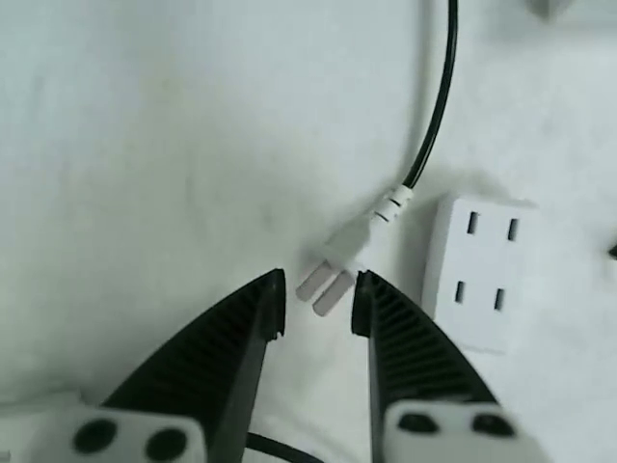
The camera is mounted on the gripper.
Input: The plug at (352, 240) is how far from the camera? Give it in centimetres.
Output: Roughly 16.4 centimetres.
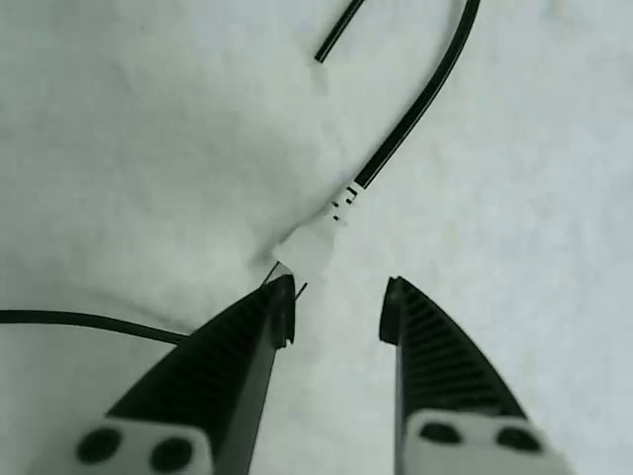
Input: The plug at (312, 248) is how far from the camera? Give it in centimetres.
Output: Roughly 16.8 centimetres.
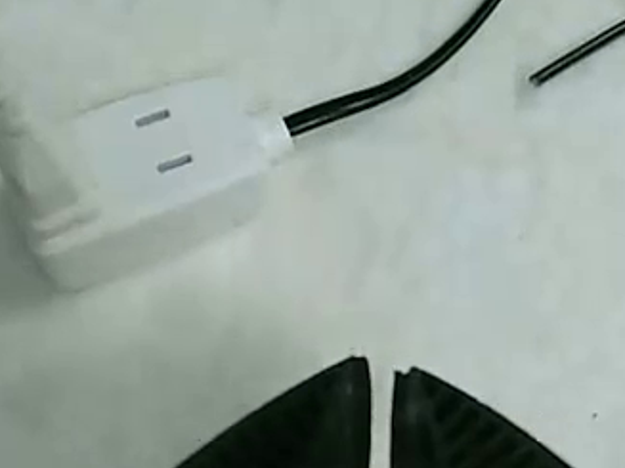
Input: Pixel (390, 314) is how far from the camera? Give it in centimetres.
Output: Roughly 18.1 centimetres.
